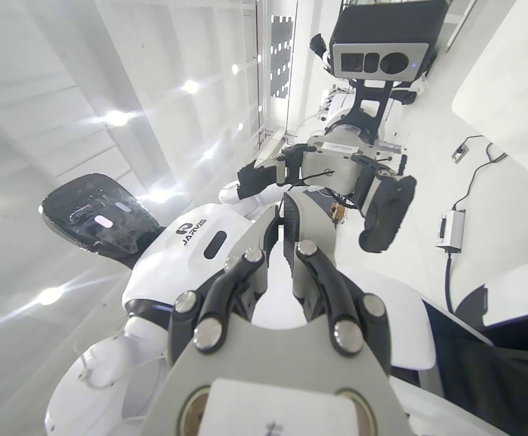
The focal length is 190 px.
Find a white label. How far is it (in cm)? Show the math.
Position in the image: (239, 408)
Opposite edges: (206, 407), (354, 407)
Apparent span = 354 − 206 = 148 px
Actual span ≈ 3.7 cm
Depth = focal length × actual span ÷ apparent span = 190 × 3.7 ÷ 148 = 4.8 cm
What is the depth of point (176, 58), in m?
4.215
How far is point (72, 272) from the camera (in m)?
3.319
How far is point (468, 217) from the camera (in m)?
1.145
